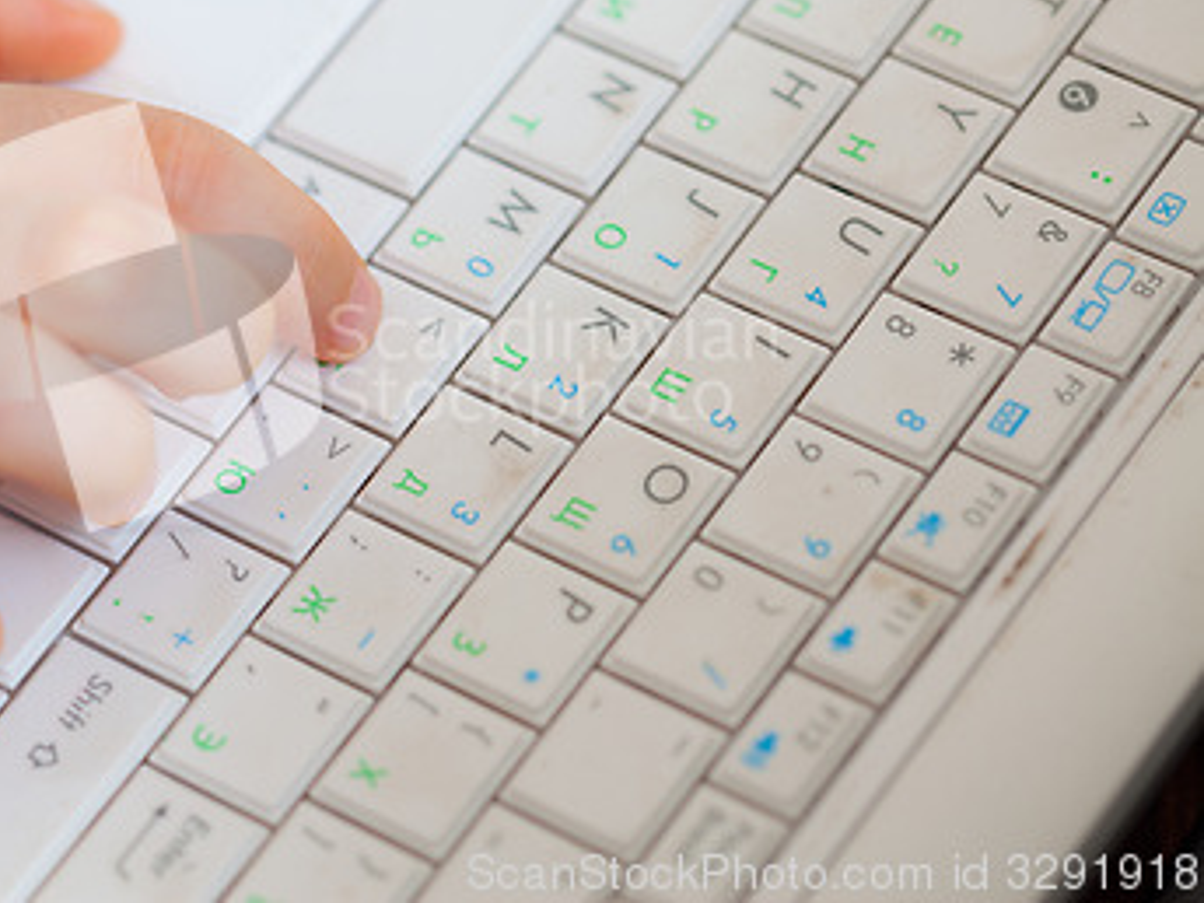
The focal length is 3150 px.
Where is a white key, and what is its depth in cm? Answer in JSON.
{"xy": [120, 537], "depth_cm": 29.4}
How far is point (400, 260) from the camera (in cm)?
30.6
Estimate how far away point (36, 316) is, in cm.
29.7
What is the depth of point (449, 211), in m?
0.308
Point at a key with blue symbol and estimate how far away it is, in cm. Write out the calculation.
Position in the image: (523, 635)
Opposite edges: (425, 670), (624, 596)
Size in pixels = √((624 - 425)² + (670 - 596)²) = 212 px
True size ≈ 1.9 cm
Depth = focal length · true size / size in pixels = 3150 · 1.9 / 212 = 28.2 cm
